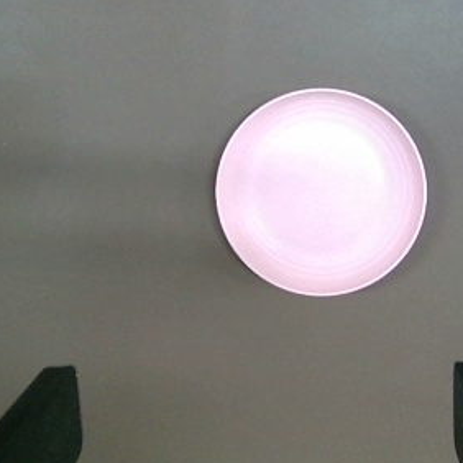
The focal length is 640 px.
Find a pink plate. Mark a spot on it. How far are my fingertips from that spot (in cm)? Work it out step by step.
Where the fingertips would meet: pixel (267, 376), depth ≈ 16.4 cm
Pink plate: pixel (322, 174), depth ≈ 60.5 cm
Forward = object depth − fingertip depth = 60.5 − 16.4 = 44.1 cm
Right of the fingertips ≈ 2.3 cm
Down from the fingertips ≈ -3.2 cm
Straight-line distance = √(forward² + right² + down²) = √(44.1² + 2.3² + (-3.2)²) = 44.3 cm
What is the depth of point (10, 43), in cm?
61.1
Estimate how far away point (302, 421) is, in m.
0.641
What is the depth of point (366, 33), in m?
0.595
